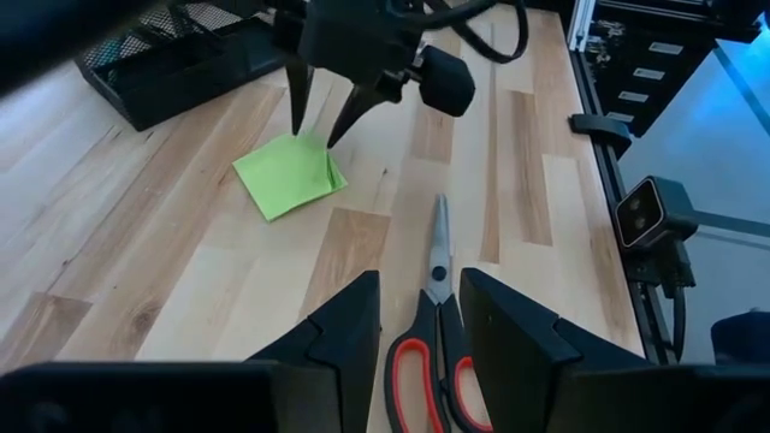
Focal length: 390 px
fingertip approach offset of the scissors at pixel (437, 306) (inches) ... 5.4
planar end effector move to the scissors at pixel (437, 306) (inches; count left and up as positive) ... (-0.9, -3.6)
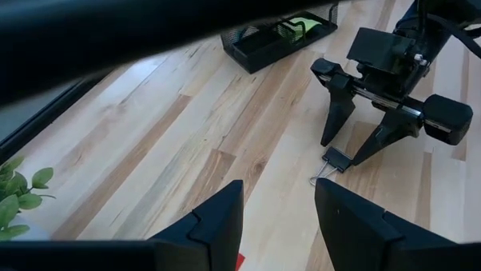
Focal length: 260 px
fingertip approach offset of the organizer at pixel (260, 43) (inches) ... 16.9
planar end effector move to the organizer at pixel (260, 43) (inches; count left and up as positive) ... (+0.3, +2.8)
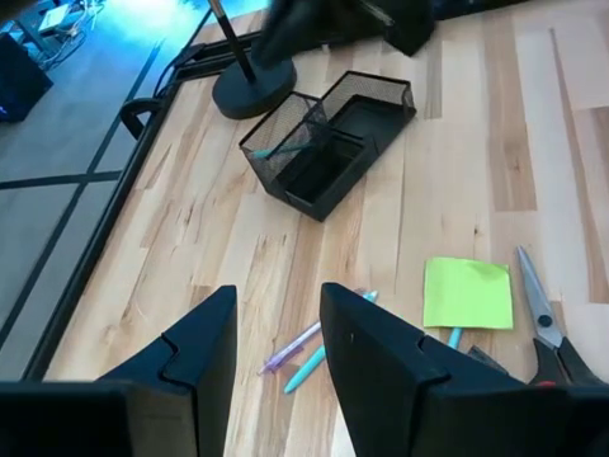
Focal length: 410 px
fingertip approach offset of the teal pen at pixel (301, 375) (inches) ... 9.8
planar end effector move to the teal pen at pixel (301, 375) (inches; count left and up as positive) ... (-1.9, -8.9)
